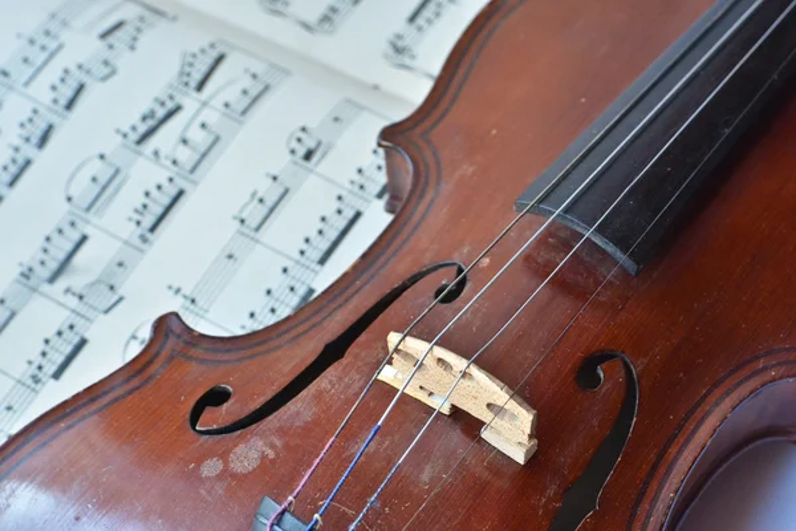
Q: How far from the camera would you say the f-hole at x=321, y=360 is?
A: 34.9 cm.
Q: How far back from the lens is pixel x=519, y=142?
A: 38.6 cm.
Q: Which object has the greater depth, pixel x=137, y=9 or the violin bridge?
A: Pixel x=137, y=9.
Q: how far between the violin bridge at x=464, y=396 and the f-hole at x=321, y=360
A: 3.9 cm.
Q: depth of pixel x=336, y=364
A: 34.5 cm.
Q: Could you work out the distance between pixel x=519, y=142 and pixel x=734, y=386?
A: 8.9 cm.
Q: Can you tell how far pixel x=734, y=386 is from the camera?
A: 34.5 cm.
